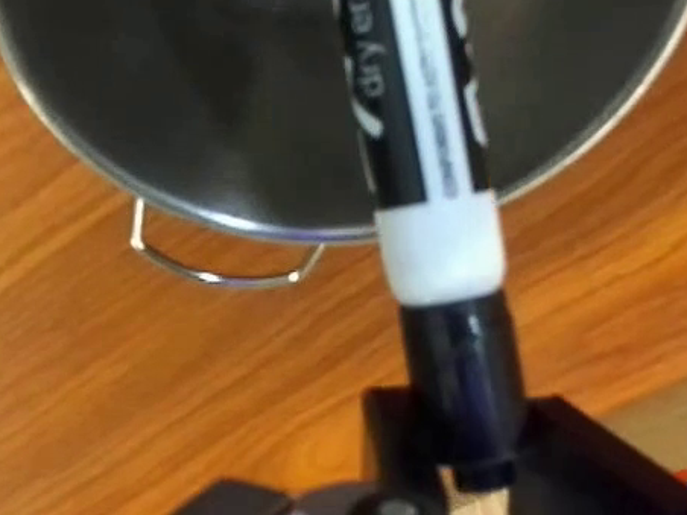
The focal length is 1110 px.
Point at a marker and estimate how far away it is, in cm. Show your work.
Position in the image: (405, 47)
Opposite edges: (365, 145), (482, 124)
Apparent size = sqrt((482 - 365)^2 + (145 - 124)^2) = 119 px
Physical size ≈ 1.6 cm
Distance from the camera = focal length * physical size / apparent size = 1110 * 1.6 / 119 = 14.9 cm
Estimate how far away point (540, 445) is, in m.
0.159
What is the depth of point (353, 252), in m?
0.282
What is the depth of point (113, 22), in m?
0.195
